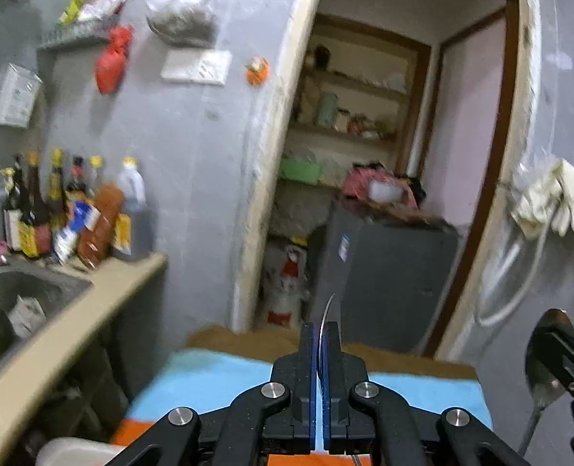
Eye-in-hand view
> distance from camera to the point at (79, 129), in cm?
Maybe 68.2 centimeters.
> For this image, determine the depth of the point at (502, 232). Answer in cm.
The point at (502, 232) sits about 73.6 centimeters away.
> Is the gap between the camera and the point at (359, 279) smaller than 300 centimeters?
yes
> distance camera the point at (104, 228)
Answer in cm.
About 61.7 centimeters.
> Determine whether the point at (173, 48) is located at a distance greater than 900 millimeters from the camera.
no
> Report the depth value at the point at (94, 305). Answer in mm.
Maybe 479 millimeters.
